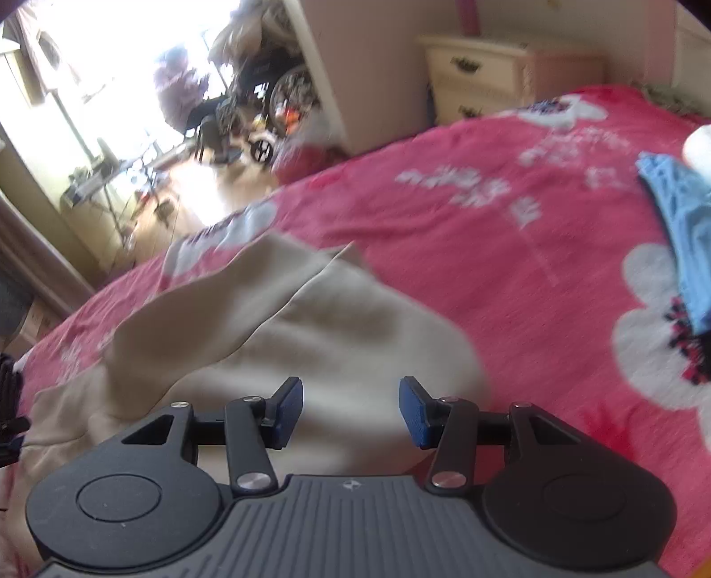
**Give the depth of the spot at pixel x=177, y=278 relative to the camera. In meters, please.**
0.400 meters

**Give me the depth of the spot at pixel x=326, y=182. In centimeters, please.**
45.2 centimeters

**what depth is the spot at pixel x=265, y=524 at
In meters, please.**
0.045 meters

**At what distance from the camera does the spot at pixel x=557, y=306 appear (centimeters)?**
24.2 centimeters

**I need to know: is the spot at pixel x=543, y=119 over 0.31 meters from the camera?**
yes

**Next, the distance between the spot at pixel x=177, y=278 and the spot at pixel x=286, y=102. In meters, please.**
1.597 meters

